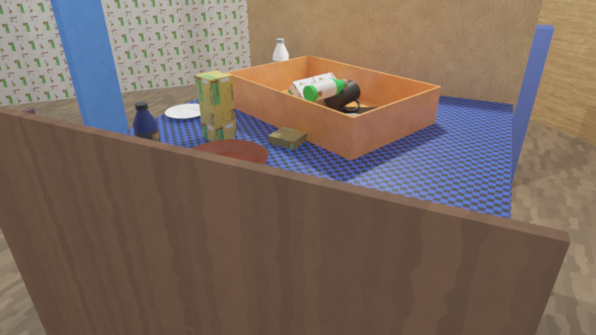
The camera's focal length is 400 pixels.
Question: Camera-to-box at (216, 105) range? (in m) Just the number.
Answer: 1.123

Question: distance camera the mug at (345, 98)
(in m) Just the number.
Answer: 1.343

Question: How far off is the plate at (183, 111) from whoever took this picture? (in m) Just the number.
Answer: 1.408

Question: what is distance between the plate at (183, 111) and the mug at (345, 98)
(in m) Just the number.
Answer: 0.560

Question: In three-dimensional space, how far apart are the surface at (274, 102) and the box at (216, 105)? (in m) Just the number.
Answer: 0.201

